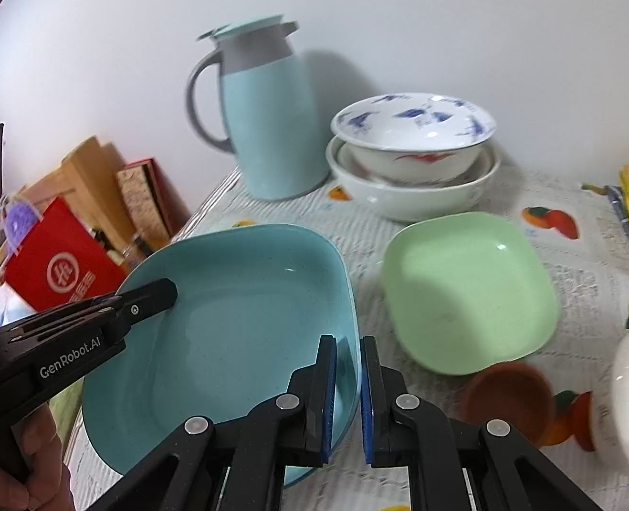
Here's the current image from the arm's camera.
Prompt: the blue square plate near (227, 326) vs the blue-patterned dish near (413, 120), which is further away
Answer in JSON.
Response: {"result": "blue-patterned dish"}

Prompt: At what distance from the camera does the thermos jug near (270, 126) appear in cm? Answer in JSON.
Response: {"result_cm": 32.0}

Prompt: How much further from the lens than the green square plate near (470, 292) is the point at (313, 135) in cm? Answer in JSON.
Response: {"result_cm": 12.2}

